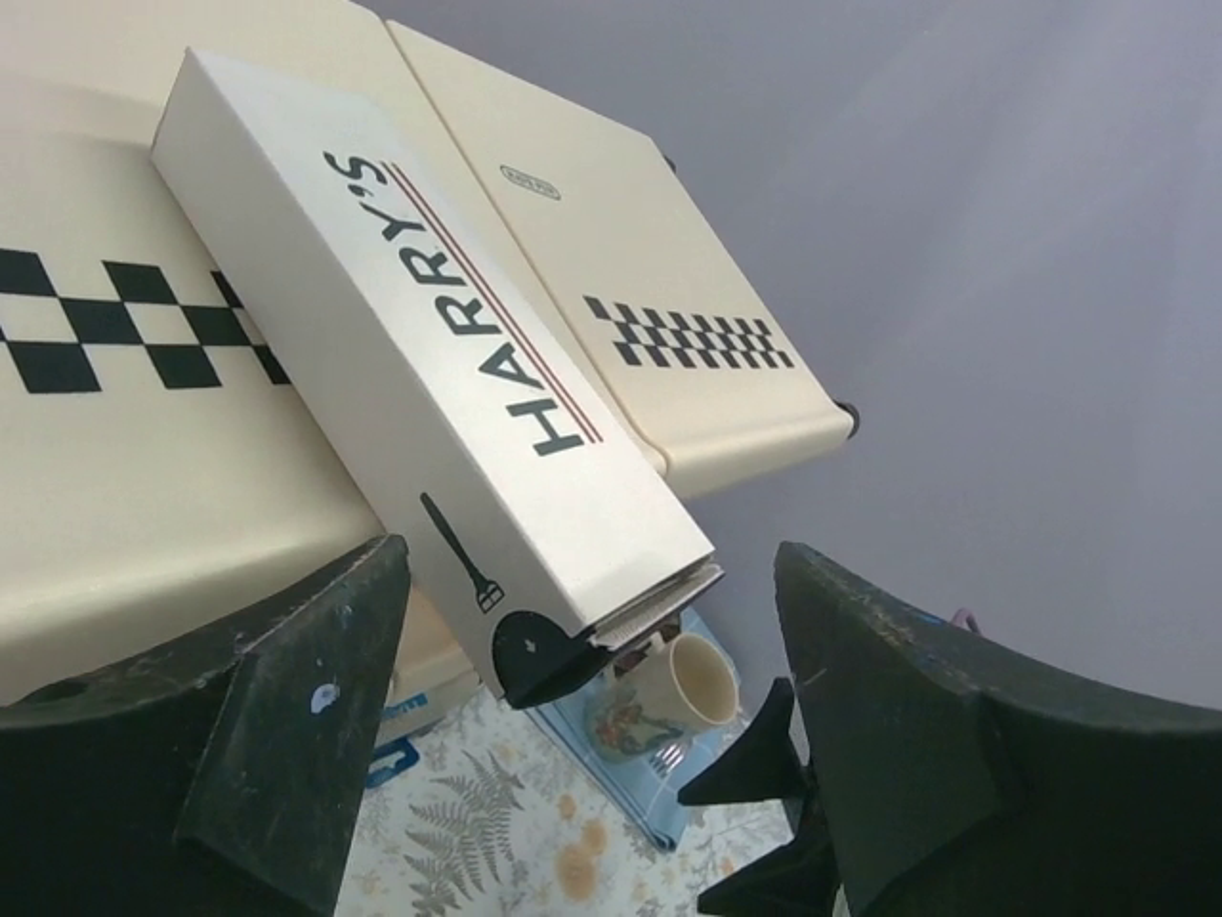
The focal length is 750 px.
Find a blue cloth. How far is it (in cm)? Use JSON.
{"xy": [634, 784], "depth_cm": 76.6}
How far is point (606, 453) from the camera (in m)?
0.174
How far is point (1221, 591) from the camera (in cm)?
72.5
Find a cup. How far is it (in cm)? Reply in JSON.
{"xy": [680, 692], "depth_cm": 68.6}
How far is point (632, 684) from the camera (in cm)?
73.2
